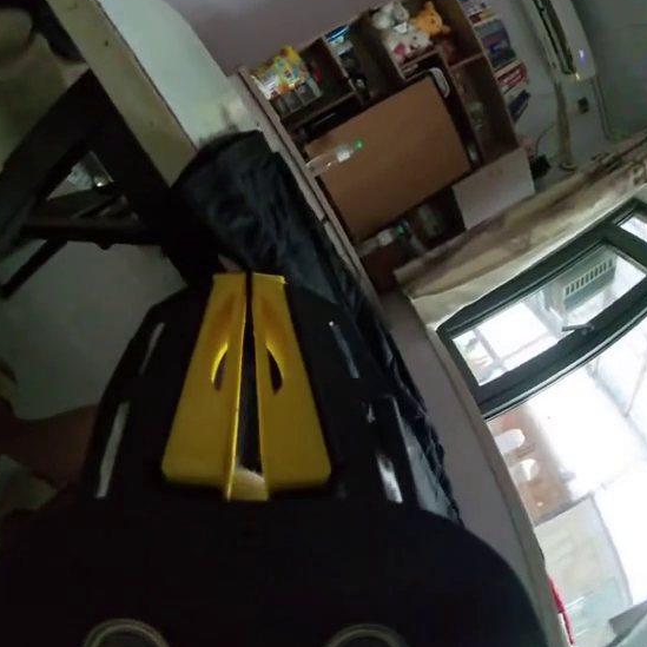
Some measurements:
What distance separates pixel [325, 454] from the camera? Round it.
3 inches

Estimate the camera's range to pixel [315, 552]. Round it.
2 inches

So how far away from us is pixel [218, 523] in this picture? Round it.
2 inches

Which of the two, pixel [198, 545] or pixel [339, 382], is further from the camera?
pixel [339, 382]

